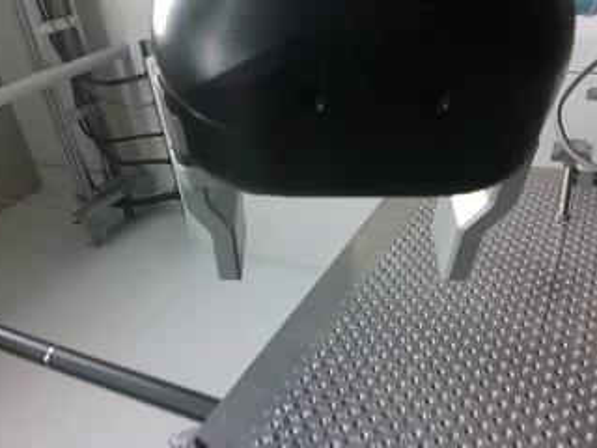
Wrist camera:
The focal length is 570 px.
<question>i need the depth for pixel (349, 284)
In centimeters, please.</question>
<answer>68.8</answer>
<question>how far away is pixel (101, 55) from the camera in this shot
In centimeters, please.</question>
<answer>205.9</answer>
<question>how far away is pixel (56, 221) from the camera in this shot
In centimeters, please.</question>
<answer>252.6</answer>
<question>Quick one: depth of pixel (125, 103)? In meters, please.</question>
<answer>2.233</answer>
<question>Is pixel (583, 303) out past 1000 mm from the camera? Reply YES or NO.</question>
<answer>NO</answer>
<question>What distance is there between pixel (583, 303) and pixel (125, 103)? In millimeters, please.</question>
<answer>1972</answer>
